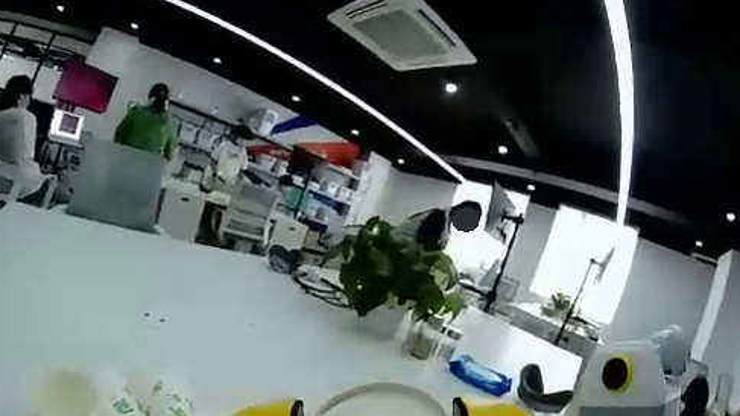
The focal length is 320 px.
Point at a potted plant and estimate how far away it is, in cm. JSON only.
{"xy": [391, 277], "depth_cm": 79.7}
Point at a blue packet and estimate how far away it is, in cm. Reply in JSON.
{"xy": [473, 372], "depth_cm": 75.1}
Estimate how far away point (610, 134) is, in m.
2.826
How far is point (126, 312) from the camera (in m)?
0.438
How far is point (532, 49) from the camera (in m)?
2.166
